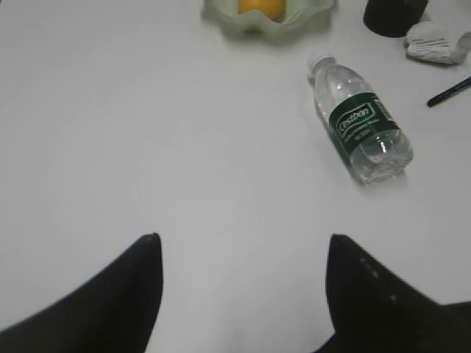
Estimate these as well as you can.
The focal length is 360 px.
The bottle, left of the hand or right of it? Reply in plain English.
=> Right for the bottle.
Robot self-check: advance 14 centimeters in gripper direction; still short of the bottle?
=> yes
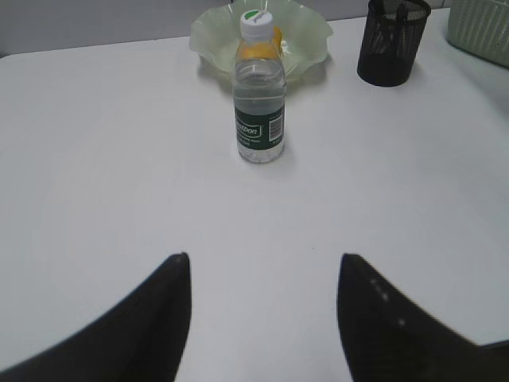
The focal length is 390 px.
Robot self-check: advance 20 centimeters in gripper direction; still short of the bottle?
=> yes
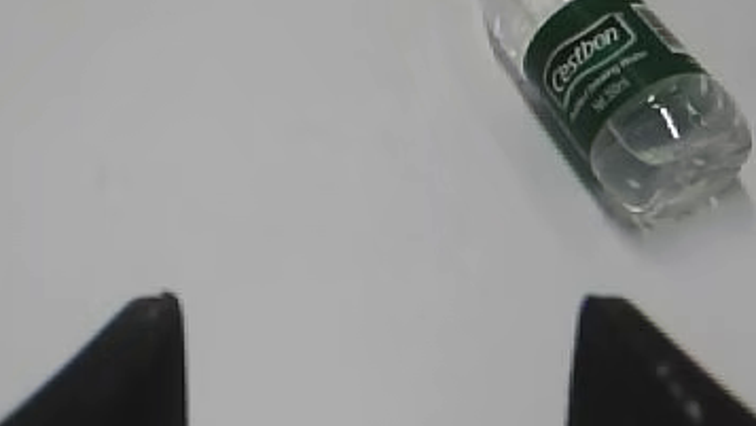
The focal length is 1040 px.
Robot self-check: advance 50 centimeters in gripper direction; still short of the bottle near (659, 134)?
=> no
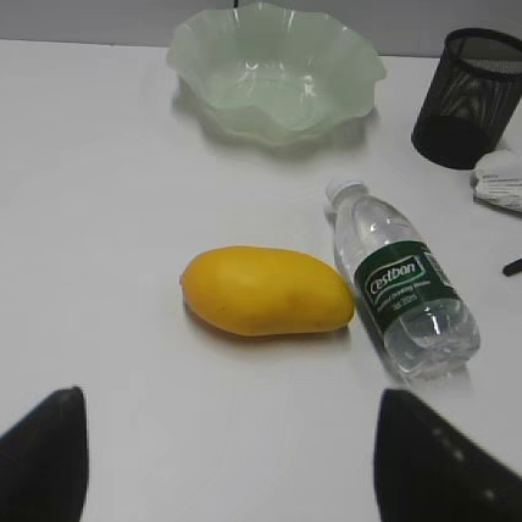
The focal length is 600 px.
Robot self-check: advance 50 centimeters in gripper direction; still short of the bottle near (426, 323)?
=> no
